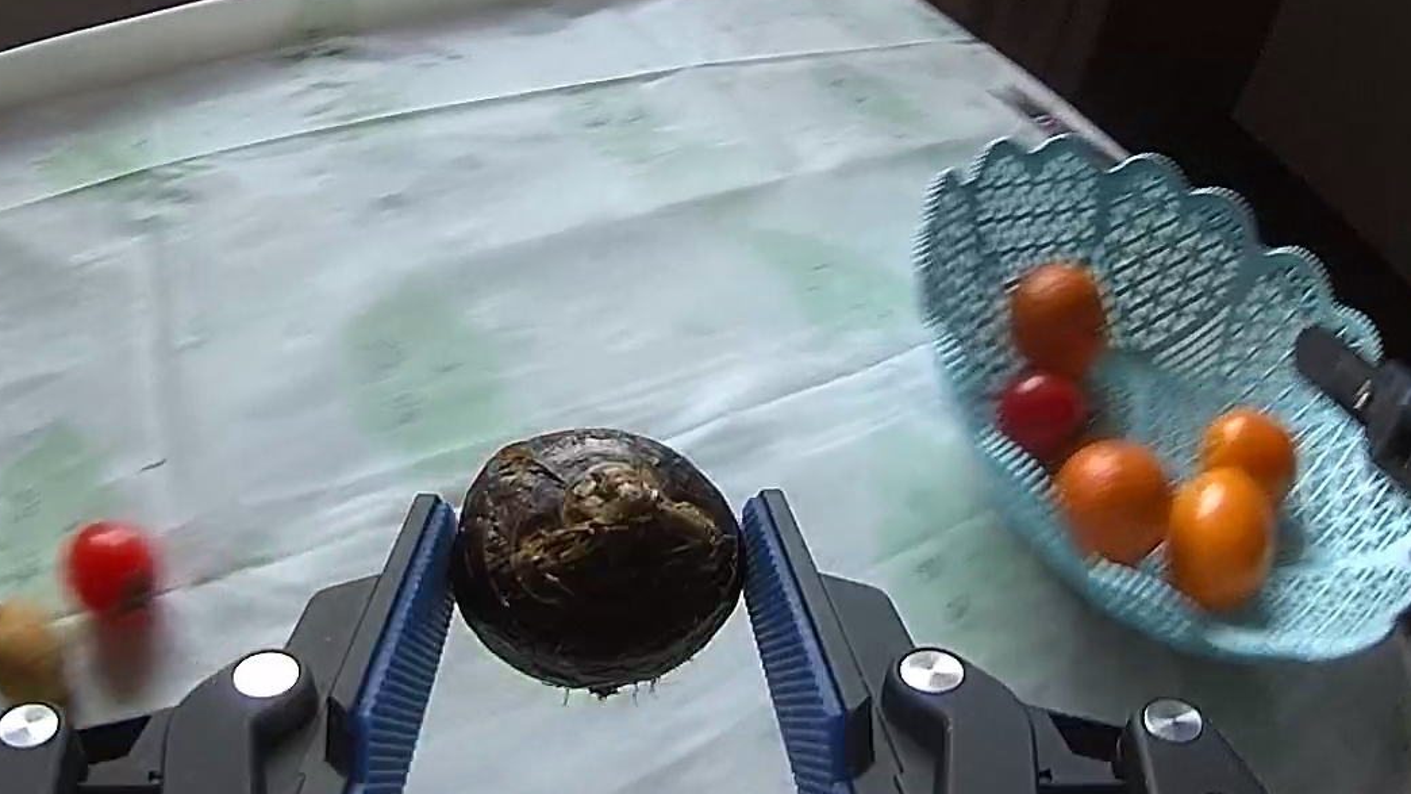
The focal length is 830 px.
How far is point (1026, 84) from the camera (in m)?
0.44
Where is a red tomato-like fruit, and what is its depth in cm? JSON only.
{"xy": [107, 559], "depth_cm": 16.8}
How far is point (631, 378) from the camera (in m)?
0.25
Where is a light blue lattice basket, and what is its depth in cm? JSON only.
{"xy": [1211, 309], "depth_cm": 26.8}
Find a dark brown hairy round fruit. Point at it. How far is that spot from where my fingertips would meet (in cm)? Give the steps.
Where the fingertips would meet: pixel (596, 520), depth ≈ 13.1 cm
Dark brown hairy round fruit: pixel (603, 553), depth ≈ 10.4 cm
Ahead = object depth - fingertip depth = 10.4 - 13.1 = -2.7 cm
Right of the fingertips ≈ 0.1 cm
Down from the fingertips ≈ -0.3 cm
Straight-line distance = √(ahead² + right² + down²) = √((-2.7)² + 0.1² + (-0.3)²) = 2.7 cm
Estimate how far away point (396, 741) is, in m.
0.08
